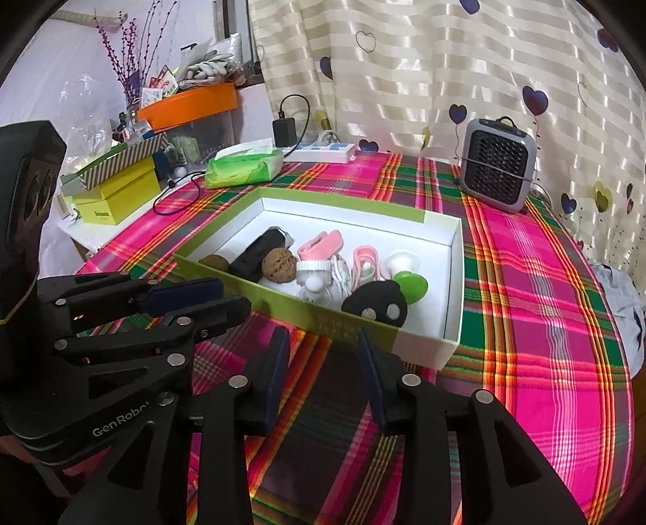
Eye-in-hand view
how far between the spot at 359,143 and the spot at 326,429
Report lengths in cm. 56
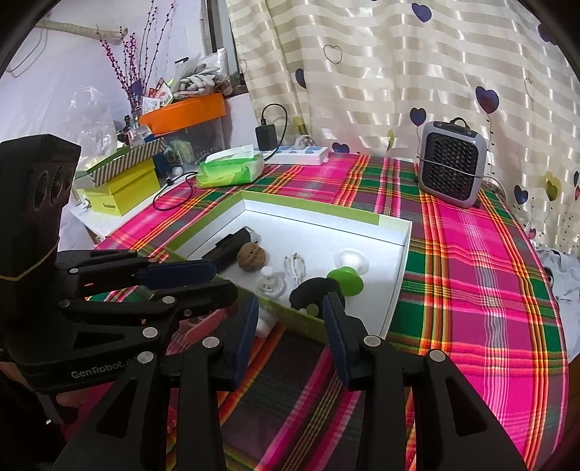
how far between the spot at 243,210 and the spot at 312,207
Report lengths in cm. 12
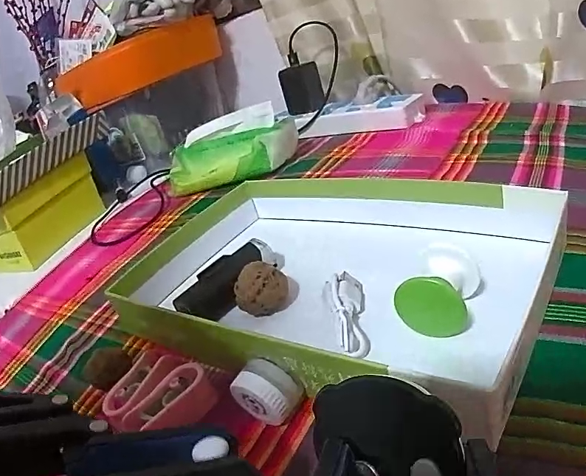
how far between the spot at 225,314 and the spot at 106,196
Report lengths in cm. 50
